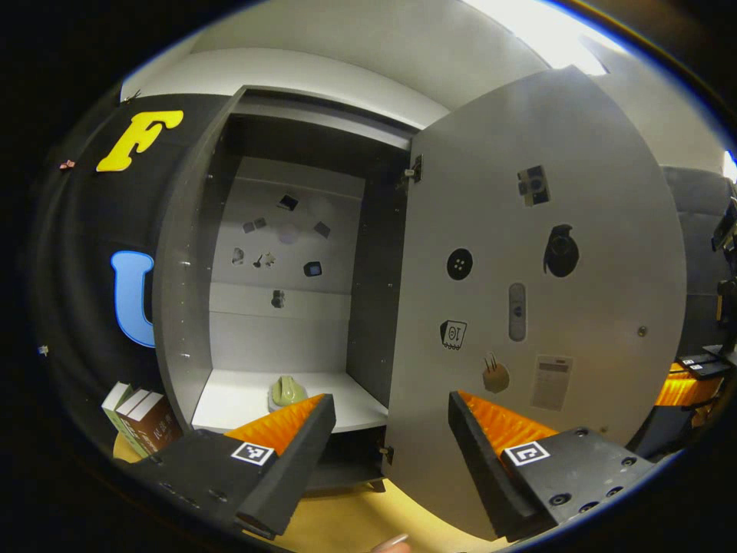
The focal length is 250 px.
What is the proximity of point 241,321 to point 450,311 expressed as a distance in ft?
1.607

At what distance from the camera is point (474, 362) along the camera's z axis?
24.2 cm

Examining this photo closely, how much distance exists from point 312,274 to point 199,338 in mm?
331

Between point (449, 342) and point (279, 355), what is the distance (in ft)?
1.513

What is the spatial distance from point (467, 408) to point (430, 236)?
0.283 meters

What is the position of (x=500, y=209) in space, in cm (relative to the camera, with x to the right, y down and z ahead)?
(14.8, -8.8, 23.9)

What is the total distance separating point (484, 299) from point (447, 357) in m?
0.096

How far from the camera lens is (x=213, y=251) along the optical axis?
0.510 meters

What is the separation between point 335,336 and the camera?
2.073ft

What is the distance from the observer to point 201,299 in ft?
1.399

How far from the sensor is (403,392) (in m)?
0.343

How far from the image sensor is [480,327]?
244 millimetres

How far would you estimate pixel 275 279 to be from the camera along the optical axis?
585mm

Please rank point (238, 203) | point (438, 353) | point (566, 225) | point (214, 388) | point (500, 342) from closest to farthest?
point (566, 225) < point (500, 342) < point (438, 353) < point (214, 388) < point (238, 203)

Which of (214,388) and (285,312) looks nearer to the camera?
(214,388)

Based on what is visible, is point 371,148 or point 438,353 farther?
point 371,148

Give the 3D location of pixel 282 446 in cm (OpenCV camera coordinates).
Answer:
(-4.1, 8.5, 8.0)

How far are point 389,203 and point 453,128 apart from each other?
22.3cm

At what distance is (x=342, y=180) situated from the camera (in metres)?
0.650

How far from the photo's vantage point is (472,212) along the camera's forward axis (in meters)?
0.278

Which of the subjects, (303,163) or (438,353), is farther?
(303,163)

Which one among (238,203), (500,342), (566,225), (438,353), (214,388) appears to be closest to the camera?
(566,225)

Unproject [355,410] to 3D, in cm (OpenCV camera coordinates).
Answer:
(-3.0, 28.7, 40.2)
